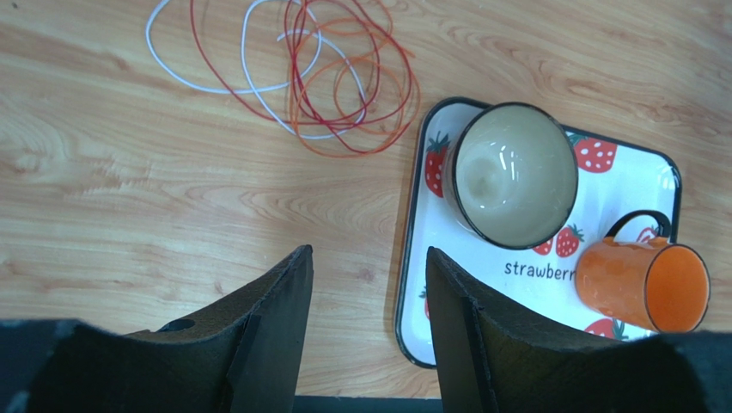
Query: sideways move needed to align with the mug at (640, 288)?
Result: right by 251 millimetres
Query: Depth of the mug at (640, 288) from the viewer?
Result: around 343 millimetres
